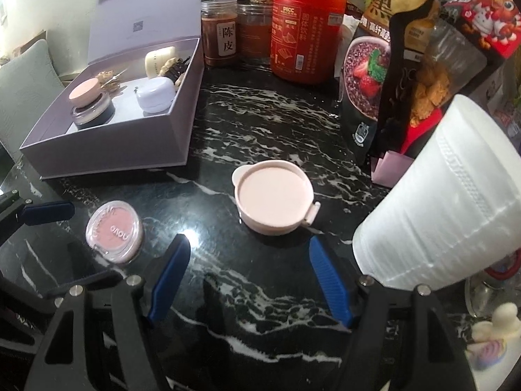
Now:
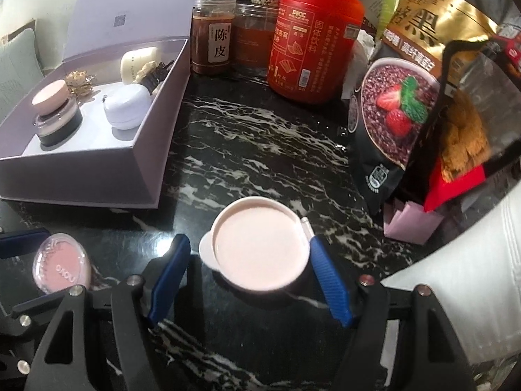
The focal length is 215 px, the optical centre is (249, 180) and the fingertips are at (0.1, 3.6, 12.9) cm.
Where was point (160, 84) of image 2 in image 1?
[182, 75]
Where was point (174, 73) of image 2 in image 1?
[192, 66]
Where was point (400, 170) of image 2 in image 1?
[376, 124]
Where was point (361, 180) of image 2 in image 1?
[349, 138]
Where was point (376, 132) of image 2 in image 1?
[354, 97]
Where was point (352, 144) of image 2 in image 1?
[341, 111]
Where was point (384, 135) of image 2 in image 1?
[360, 97]
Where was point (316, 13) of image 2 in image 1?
[302, 8]
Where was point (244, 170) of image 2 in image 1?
[253, 134]
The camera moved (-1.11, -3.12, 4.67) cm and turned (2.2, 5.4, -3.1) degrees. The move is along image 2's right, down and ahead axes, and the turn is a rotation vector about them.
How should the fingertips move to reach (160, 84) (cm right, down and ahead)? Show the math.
Match in image 1: (182, 75)
Lens distortion: too large to triangulate
Depth by eye ≈ 19.4 cm
Right of the camera ≈ -9.3 cm
Down from the camera ≈ -10.0 cm
From the fingertips = (right, down, depth) − fingertips = (-9.3, -10.0, 19.4) − (0.1, 3.6, 12.9) = (-9.4, -13.6, 6.5) cm
Between the fingers? no
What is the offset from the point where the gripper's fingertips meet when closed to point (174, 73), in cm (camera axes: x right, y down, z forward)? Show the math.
Match in image 1: (192, 66)
Lens distortion: too large to triangulate
Depth by eye ≈ 17.8 cm
Right of the camera ≈ -7.2 cm
Down from the camera ≈ -10.2 cm
From the fingertips = (right, down, depth) − fingertips = (-7.2, -10.2, 17.8) − (0.1, 3.6, 12.9) = (-7.3, -13.8, 4.9) cm
Between the fingers? no
